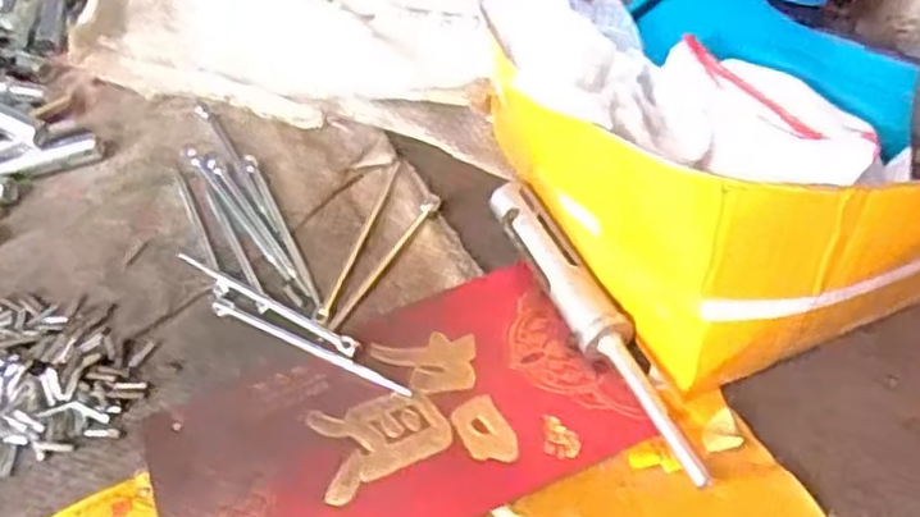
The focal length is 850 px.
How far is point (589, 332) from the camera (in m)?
0.291
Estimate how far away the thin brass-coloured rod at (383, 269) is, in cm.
33.4
